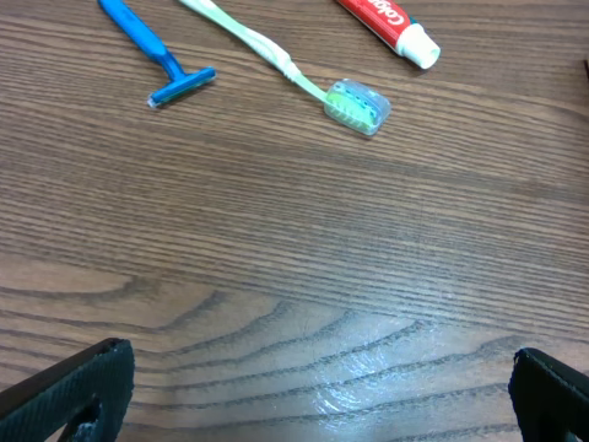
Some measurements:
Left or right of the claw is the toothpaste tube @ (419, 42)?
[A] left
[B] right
B

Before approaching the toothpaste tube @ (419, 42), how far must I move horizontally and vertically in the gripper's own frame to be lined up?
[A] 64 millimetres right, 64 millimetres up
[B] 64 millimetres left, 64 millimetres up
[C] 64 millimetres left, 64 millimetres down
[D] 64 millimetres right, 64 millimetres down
A

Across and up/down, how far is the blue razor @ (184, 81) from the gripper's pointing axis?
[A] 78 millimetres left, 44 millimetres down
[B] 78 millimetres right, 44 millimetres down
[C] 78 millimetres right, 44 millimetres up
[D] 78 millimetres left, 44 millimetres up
D

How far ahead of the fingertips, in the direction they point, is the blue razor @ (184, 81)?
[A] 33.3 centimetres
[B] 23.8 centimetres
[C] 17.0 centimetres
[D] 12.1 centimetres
C

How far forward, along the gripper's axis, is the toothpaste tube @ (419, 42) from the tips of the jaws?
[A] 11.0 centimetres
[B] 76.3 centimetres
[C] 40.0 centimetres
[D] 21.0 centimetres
D

